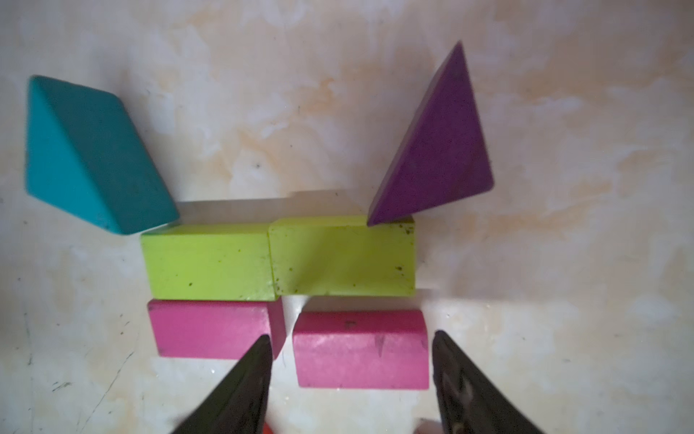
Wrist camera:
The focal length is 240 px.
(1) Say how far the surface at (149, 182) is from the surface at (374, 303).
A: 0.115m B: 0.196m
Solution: A
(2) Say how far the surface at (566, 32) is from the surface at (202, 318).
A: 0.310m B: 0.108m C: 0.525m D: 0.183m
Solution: D
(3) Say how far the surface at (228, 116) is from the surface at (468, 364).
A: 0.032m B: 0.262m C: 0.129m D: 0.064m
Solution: C
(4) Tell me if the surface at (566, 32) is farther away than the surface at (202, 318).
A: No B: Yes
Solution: A
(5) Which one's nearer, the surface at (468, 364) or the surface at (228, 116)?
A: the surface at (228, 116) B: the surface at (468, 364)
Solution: B
